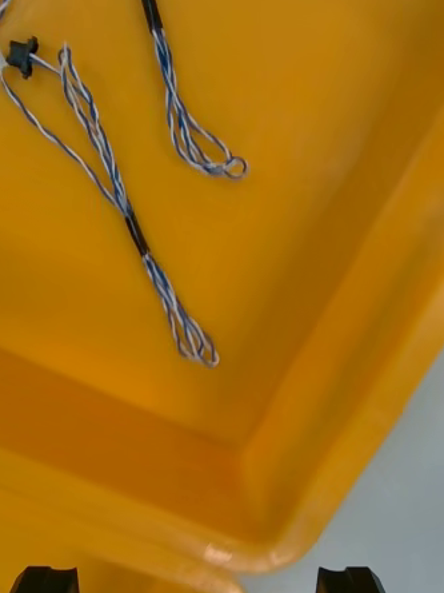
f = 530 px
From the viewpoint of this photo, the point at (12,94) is 21 cm away.
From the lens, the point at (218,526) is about 21 cm away.
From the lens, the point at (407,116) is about 23 cm away.
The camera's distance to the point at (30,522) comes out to 19 cm.
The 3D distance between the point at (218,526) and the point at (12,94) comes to 19 cm.
